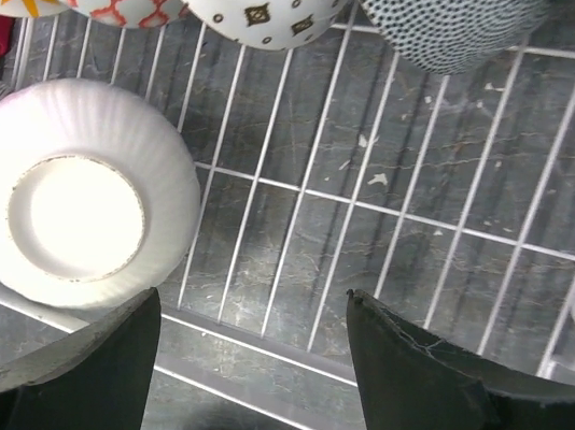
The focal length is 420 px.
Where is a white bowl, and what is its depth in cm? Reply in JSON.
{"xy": [79, 189], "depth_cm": 17.0}
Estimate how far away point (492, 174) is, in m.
0.232
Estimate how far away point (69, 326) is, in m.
0.197
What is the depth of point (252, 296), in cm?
28.1
